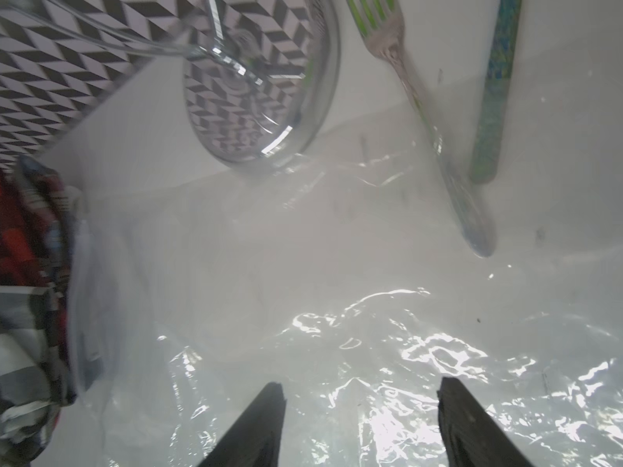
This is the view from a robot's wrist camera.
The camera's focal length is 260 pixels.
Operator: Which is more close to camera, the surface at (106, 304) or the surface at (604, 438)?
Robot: The surface at (604, 438).
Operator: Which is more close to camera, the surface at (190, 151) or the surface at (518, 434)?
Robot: The surface at (518, 434).
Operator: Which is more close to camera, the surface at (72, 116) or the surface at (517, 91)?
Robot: The surface at (517, 91).
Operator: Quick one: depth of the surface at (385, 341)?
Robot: 6.9 inches.
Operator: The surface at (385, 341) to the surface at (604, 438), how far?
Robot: 4.6 inches.
